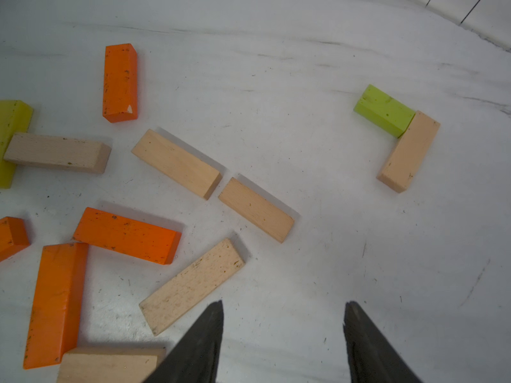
[INFO] pre-approach fingertip alignment for the lime green block at <388, 113>: Right by 4.5 inches / up by 2.1 inches
[INFO] the pale wooden block at <164, 306> ahead of fingertips along the gripper's pointing direction: 2.3 inches
[INFO] the orange block at <58, 294> separation from fingertips: 8.3 inches
[INFO] forward gap from the jaw tips along the approach axis to the lime green block at <388, 113>: 7.4 inches
[INFO] the pale wooden block at <164, 306> lateral offset from the jaws: Left by 4.0 inches
